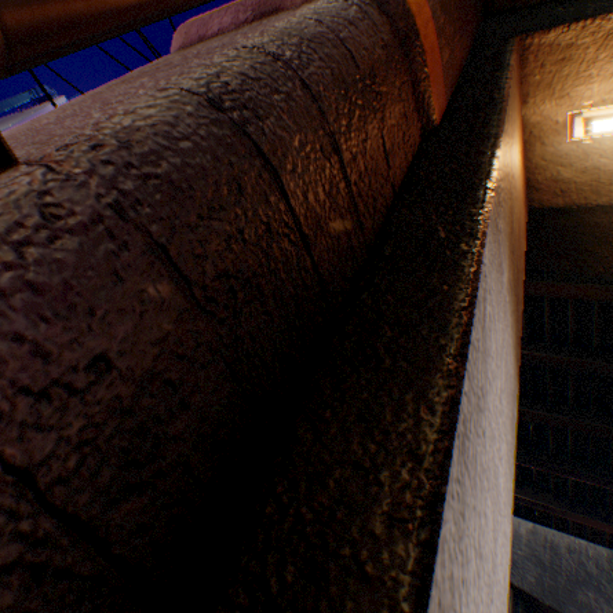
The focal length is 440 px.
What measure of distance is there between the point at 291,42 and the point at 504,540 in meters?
2.10

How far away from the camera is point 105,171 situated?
2.45 feet

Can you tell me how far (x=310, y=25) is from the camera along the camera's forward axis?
1467 millimetres

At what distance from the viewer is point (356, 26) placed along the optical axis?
1663 mm

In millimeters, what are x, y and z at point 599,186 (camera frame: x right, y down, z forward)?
(2398, -1020, 3823)

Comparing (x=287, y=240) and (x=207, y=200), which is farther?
(x=287, y=240)

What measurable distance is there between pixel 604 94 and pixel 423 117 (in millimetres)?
2023

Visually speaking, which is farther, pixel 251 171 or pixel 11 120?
pixel 11 120

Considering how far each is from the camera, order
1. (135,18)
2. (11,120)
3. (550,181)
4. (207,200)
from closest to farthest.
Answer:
(207,200)
(135,18)
(550,181)
(11,120)

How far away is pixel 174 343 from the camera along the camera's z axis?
31.0 inches

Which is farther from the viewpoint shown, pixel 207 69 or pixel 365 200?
pixel 365 200

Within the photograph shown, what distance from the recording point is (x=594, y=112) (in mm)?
3427

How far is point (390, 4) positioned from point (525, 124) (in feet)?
7.27

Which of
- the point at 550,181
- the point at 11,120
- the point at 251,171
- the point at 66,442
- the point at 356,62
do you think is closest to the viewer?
the point at 66,442

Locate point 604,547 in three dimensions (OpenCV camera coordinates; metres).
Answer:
(6.98, 5.61, 12.14)

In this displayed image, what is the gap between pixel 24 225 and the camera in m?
0.63

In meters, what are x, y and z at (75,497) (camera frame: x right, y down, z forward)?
(-0.33, 0.27, 0.63)

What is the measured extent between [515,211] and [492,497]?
6.22 ft

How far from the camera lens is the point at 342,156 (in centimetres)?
141

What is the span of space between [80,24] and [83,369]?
0.83m

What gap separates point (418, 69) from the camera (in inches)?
83.7

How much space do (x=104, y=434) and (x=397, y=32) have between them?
2110 mm

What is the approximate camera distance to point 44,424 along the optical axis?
23.3 inches
